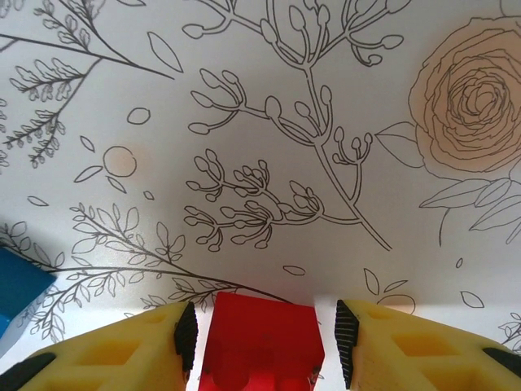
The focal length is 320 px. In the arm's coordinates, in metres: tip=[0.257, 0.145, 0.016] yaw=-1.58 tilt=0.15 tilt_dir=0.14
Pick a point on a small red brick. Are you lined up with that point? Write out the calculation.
Small red brick: pixel (262, 346)
Going straight down, the gripper lands at: (266, 316)
Error right in the picture ~ -0.001 m
Error up in the picture ~ -0.002 m
Picture right, in the arm's axes = (cos(yaw), sin(yaw)) = (cos(-1.58), sin(-1.58)) = (-0.009, -1.000)
Picture up, in the arm's axes = (-sin(yaw), cos(yaw)) = (1.000, -0.009)
Move = error right * picture right + error up * picture up = -0.001 * (-0.009, -1.000) + (-0.002) * (1.000, -0.009) = (-0.002, 0.001) m
Target = tip + move = (0.257, 0.145) + (-0.002, 0.001) = (0.255, 0.146) m
Length of the move = sqrt((-0.002)**2 + 0.001**2) = 0.002 m
Lined up (within 0.02 m)? 0.002 < 0.02, so yes
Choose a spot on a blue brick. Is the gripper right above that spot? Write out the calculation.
Blue brick: pixel (18, 285)
Going straight down, the gripper lands at: (266, 316)
Error right in the picture ~ -0.070 m
Error up in the picture ~ 0.012 m
Picture right, in the arm's axes = (cos(yaw), sin(yaw)) = (cos(-1.58), sin(-1.58)) = (-0.009, -1.000)
Picture up, in the arm's axes = (-sin(yaw), cos(yaw)) = (1.000, -0.009)
Move = error right * picture right + error up * picture up = -0.070 * (-0.009, -1.000) + 0.012 * (1.000, -0.009) = (0.013, 0.070) m
Target = tip + move = (0.257, 0.145) + (0.013, 0.070) = (0.270, 0.215) m
Length of the move = sqrt(0.013**2 + 0.070**2) = 0.071 m
Lined up (within 0.02 m)? 0.071 >= 0.02, so no
